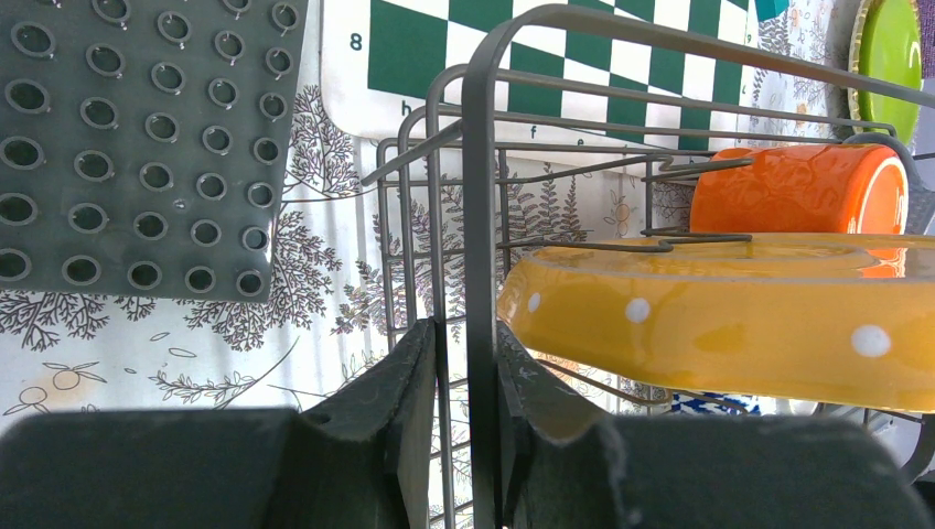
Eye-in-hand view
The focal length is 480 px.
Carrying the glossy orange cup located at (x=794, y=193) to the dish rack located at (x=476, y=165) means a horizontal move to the left in the frame.
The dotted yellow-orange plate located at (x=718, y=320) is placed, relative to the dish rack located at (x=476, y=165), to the right in this shot.
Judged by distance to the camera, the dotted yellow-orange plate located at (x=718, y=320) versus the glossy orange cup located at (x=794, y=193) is closer.
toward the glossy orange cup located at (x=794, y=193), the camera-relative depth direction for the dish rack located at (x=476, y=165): farther
